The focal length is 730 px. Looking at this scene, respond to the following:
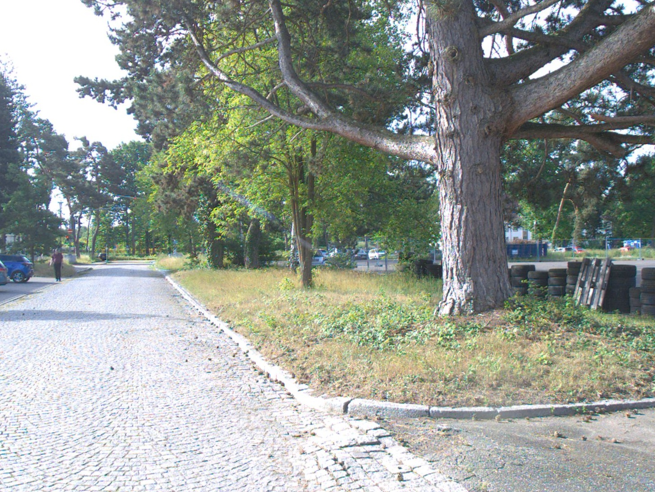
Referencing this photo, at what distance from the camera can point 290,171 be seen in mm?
21716

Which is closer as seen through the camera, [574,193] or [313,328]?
[313,328]

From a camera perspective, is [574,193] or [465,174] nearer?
[465,174]

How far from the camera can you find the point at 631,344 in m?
8.64

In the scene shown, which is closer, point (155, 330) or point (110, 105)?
point (155, 330)

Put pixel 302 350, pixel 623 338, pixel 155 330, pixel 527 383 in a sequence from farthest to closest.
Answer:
pixel 155 330 > pixel 302 350 > pixel 623 338 > pixel 527 383

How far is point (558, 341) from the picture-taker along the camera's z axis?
8.69 m

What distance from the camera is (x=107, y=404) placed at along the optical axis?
7341 mm

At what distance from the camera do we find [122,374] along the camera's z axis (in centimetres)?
922

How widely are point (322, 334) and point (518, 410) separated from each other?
4.68 meters

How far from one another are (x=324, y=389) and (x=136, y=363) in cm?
365

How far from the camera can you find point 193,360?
34.1 ft

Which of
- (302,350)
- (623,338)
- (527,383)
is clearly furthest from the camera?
(302,350)

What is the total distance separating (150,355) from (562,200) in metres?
10.4

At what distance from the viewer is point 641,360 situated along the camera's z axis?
7.88 metres

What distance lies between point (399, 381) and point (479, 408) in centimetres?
92

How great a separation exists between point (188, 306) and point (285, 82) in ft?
27.7

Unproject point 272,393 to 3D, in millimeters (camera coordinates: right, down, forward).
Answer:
(-593, 1526, 7898)

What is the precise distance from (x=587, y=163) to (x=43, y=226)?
44.2m

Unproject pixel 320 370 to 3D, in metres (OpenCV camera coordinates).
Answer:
(-0.08, 1.32, 8.10)

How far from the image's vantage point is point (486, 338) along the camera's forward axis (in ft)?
28.5

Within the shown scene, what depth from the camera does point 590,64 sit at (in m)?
9.69

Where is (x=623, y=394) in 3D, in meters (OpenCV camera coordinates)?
(2.81, 1.35, 7.07)
